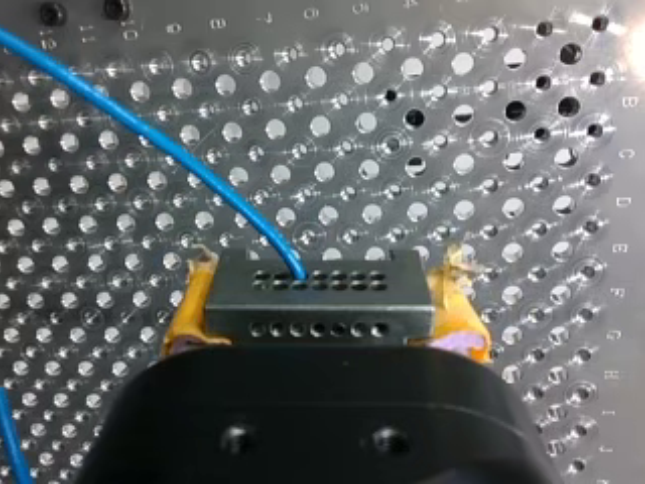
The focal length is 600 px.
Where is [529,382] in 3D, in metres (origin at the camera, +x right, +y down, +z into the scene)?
(0.098, 0.066, 0.287)

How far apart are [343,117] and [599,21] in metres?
0.10

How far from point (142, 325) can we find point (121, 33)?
0.470 feet

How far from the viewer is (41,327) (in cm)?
32.6

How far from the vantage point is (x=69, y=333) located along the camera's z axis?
1.061 feet

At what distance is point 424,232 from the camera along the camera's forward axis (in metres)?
0.27

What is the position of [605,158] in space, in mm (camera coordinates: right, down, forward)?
(116, -34, 249)

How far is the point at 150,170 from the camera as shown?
0.28 m

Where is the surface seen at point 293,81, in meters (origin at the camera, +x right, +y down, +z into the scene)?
(-0.013, -0.069, 0.261)

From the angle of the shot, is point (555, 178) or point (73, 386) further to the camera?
point (73, 386)

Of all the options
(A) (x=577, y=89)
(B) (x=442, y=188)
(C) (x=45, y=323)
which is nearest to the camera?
(A) (x=577, y=89)

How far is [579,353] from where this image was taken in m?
0.28

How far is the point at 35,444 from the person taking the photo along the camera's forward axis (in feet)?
1.16

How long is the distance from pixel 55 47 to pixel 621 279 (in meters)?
0.27

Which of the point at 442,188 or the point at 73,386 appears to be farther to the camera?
the point at 73,386

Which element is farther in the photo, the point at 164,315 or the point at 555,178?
the point at 164,315

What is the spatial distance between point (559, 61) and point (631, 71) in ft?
0.09

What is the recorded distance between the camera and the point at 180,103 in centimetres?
27.2

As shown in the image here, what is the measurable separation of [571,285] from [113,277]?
22.0cm

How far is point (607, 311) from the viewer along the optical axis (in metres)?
0.27

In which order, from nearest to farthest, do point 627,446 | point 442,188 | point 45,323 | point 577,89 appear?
1. point 577,89
2. point 442,188
3. point 627,446
4. point 45,323

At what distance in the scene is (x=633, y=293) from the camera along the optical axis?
0.27 meters

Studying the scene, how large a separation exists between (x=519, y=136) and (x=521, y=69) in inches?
1.04
